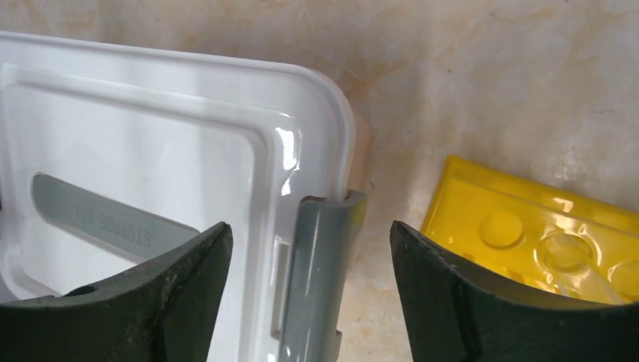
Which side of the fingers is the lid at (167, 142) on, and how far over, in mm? left 75 millimetres
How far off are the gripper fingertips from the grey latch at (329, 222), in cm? 1.5 centimetres
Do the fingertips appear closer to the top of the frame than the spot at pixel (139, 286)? yes
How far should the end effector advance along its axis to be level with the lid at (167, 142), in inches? 1.8 inches
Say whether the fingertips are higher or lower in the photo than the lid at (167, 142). lower
